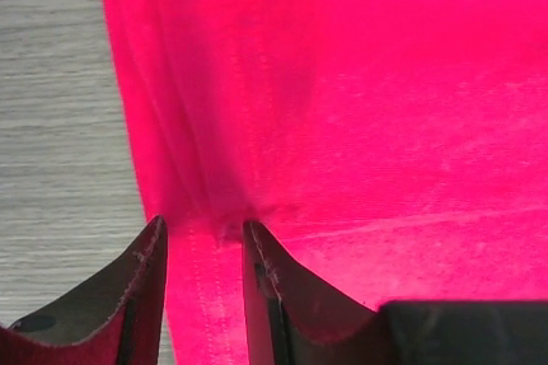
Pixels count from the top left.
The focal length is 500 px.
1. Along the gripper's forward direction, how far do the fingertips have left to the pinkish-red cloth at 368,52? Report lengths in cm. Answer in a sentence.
Looking down the gripper's axis, the fingertips are behind the pinkish-red cloth at 368,52 by 2.1 centimetres.
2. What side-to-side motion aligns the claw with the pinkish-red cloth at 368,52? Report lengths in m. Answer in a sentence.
The side offset from the fingertips to the pinkish-red cloth at 368,52 works out to 0.041 metres to the right.
